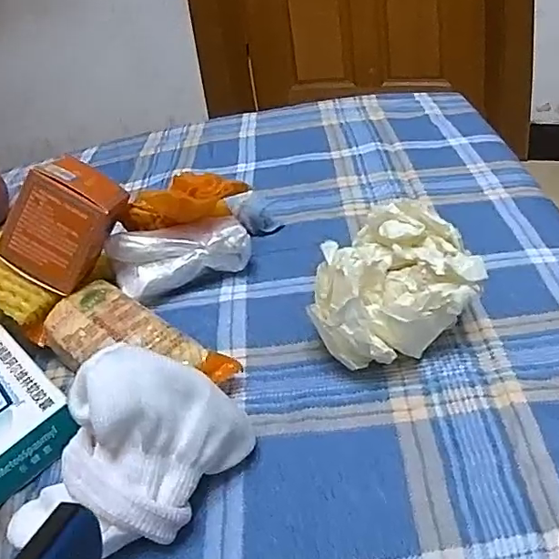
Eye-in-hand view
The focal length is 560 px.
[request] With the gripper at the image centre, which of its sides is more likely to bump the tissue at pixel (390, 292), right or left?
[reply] right
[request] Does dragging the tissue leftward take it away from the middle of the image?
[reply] no
